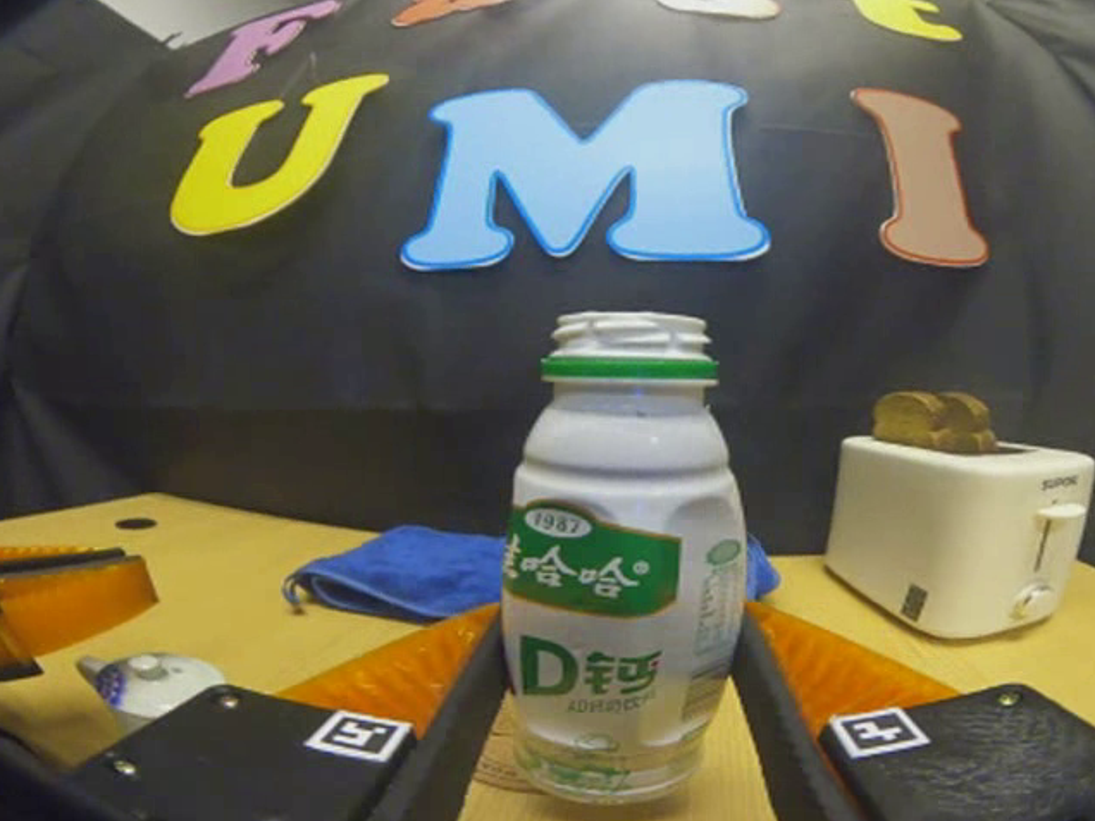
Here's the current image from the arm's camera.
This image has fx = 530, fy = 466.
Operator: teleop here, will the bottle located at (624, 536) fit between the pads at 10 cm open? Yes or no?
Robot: Yes
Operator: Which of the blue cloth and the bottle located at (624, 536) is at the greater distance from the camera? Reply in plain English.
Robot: Between the blue cloth and the bottle located at (624, 536), the more distant from the lens is the blue cloth.
